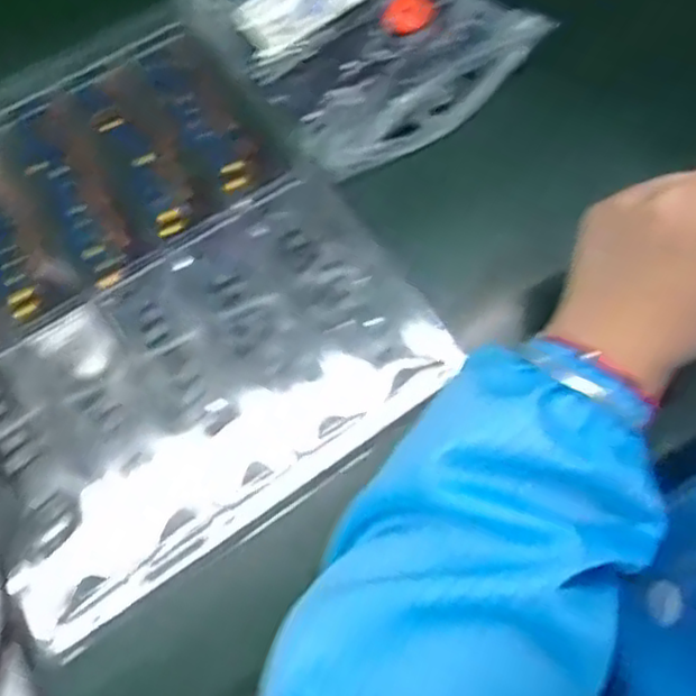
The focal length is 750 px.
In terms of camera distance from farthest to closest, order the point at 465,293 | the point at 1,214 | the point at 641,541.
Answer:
the point at 465,293 → the point at 1,214 → the point at 641,541

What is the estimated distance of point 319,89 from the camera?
15.95 inches

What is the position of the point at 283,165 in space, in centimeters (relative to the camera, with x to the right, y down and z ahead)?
(-3.5, -9.8, 39.1)

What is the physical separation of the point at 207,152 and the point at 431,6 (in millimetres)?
158

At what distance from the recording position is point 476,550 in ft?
0.94

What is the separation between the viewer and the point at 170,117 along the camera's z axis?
15.92 inches

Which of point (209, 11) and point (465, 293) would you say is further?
point (465, 293)

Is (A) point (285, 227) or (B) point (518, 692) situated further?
(A) point (285, 227)

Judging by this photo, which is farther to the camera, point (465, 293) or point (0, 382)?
point (465, 293)

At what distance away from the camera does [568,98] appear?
51.1 cm

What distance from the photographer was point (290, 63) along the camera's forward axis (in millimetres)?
405

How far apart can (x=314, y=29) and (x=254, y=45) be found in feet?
0.12

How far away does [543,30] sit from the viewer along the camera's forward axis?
0.40 m

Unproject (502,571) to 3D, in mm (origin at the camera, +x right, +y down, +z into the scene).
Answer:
(52, 76, 282)

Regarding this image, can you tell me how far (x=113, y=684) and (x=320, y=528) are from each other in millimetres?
111

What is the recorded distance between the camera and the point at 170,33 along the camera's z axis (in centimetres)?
40.9

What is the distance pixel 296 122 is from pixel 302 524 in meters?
0.21

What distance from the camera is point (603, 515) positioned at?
32.0 cm

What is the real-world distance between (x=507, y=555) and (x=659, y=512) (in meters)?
0.08

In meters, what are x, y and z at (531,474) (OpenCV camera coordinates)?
(0.069, 0.046, 0.305)

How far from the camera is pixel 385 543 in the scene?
0.994 ft

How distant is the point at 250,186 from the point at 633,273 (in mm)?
190

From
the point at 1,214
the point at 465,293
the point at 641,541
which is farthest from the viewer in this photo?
the point at 465,293
